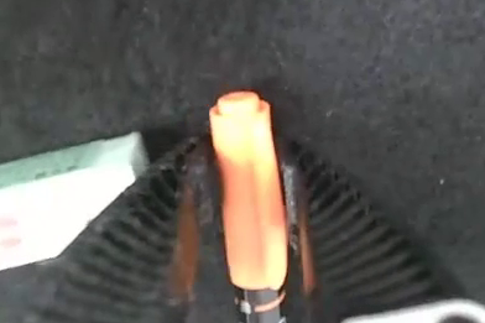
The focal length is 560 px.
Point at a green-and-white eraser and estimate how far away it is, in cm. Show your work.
Position in the image: (5, 217)
Opposite edges: (4, 163), (29, 263)
Apparent span = √((29 − 4)² + (263 − 163)²) = 103 px
Physical span ≈ 2.4 cm
Depth = focal length × physical span / apparent span = 560 × 2.4 / 103 = 13.0 cm
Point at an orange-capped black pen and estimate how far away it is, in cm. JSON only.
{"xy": [249, 186], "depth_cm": 12.7}
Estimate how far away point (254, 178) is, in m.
0.126
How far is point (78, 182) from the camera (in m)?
0.127
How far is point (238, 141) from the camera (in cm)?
12.3
